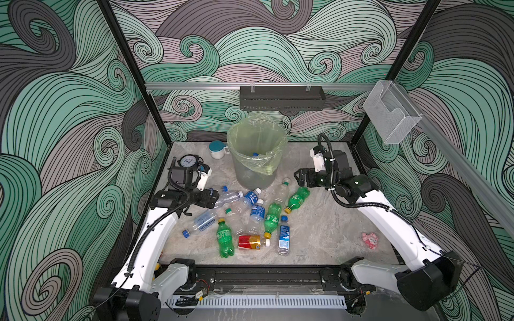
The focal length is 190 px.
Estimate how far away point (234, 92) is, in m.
1.013
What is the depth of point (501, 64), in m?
0.533
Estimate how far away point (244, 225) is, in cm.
87.7
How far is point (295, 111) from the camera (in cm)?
111.0
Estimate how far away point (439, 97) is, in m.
0.704
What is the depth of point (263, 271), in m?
0.784
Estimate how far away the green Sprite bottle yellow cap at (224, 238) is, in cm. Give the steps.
Real size ≈ 16.2 cm
Opposite edges: (222, 218), (227, 257)
Size in the image = √((227 − 222)² + (257 − 218)²) = 39 px
Distance from the camera = focal length × real size / size in the image = 190 × 16.2 / 39 = 78.9 cm
